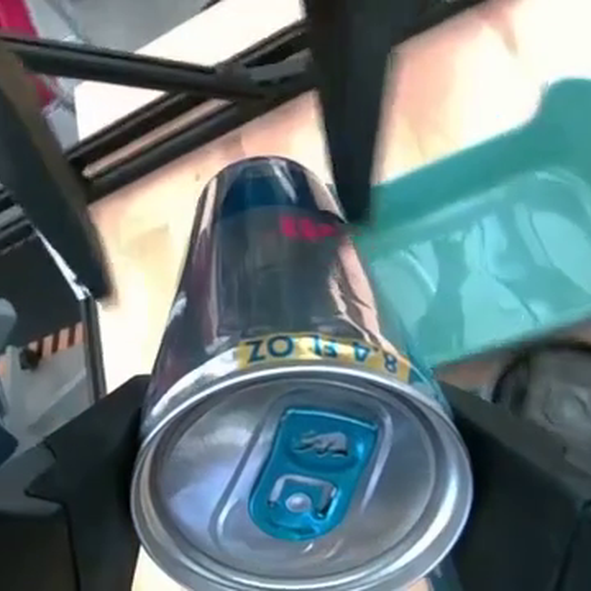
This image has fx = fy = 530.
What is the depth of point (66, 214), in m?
0.129
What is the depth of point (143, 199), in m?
0.552
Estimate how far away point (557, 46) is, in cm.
41.8
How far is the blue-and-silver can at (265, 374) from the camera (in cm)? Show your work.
Real span ≈ 4.4 cm
Edge pixels: (153, 374), (432, 374)
Span in pixels = 432 - 153 = 279 px
Depth = focal length * real span / span in pixels = 530 * 4.4 / 279 = 8.4 cm
